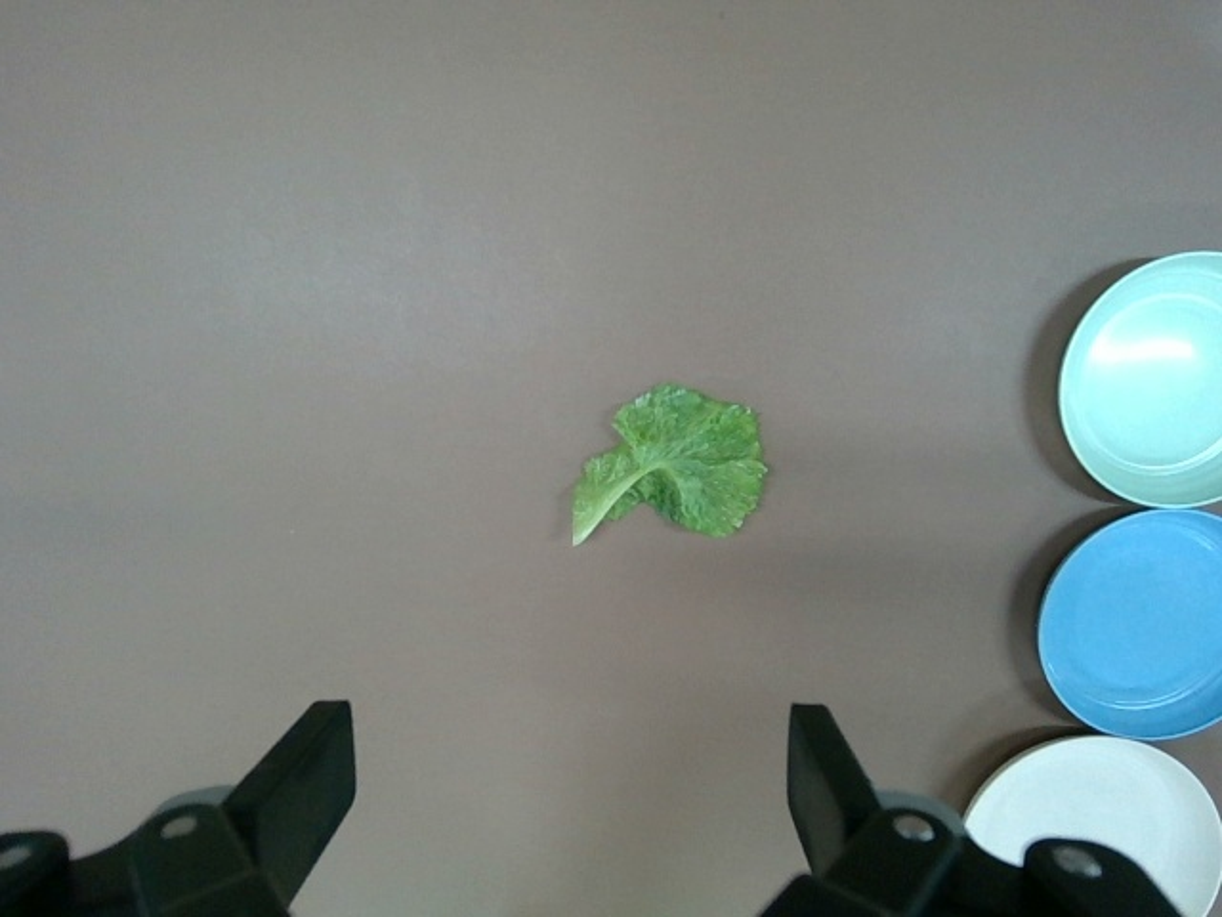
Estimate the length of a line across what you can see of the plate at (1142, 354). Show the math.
True size ~ 18.3 cm
Edge pixels: (1140, 268), (1140, 503)
Apparent size = 503 - 268 = 235 px
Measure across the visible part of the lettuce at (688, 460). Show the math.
True size ~ 14.1 cm
Edge pixels: (584, 466), (760, 456)
Apparent size = sqrt((760 - 584)**2 + (466 - 456)**2) = 176 px
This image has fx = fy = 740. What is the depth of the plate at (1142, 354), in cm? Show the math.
Depth = focal length * true size / apparent size = 740 * 18.3 / 235 = 57.6 cm
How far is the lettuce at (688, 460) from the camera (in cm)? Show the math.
Depth = focal length * true size / apparent size = 740 * 14.1 / 176 = 59.3 cm
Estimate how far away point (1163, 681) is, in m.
0.62
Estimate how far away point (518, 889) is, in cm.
66.5
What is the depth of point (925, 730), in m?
0.64
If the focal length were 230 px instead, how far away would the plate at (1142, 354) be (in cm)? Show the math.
Depth = focal length * true size / apparent size = 230 * 18.3 / 235 = 17.9 cm
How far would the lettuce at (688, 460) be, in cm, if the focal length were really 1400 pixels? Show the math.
Depth = focal length * true size / apparent size = 1400 * 14.1 / 176 = 112.2 cm
